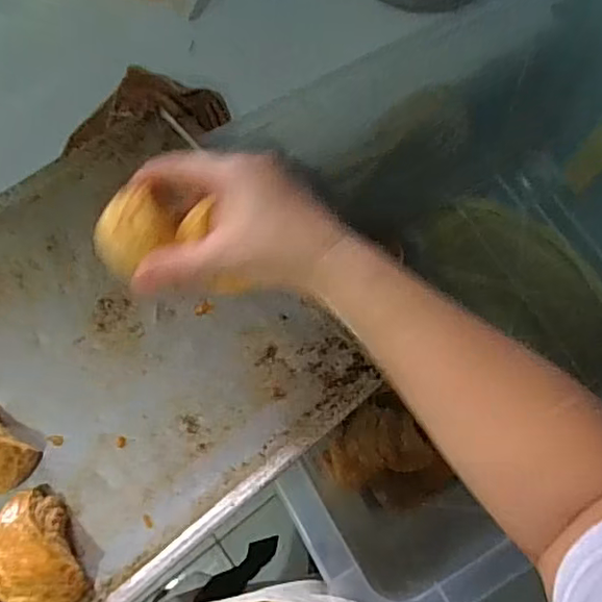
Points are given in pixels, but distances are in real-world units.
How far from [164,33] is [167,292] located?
1.654ft

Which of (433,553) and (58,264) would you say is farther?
(433,553)

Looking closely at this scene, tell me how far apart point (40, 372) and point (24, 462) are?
7.1cm

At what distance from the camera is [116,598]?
429 mm

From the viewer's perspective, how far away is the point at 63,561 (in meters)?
0.412

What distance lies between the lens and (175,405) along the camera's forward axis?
478 mm

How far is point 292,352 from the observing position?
0.495 metres

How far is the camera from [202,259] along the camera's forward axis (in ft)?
1.251

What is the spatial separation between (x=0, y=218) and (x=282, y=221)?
28.6 centimetres

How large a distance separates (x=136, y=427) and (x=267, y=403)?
101 millimetres

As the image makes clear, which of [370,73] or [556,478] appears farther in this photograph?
[370,73]

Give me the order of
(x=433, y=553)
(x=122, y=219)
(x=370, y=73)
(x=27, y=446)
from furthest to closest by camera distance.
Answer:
(x=433, y=553) → (x=370, y=73) → (x=27, y=446) → (x=122, y=219)

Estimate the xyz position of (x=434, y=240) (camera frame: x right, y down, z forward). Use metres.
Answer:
(0.198, -0.091, 0.884)

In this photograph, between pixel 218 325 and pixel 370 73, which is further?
pixel 370 73

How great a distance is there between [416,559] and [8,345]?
0.494 m

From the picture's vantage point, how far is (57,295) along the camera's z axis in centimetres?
50.5

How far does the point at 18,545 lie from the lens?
1.340ft

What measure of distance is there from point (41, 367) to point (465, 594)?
363 millimetres

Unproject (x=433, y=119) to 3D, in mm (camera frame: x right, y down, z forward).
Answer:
(157, -215, 703)

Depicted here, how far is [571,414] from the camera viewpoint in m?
0.332

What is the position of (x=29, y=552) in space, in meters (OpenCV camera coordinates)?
(-0.177, 0.164, 0.405)

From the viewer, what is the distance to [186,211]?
0.404 m

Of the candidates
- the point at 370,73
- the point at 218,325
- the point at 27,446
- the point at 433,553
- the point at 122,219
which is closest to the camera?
the point at 122,219
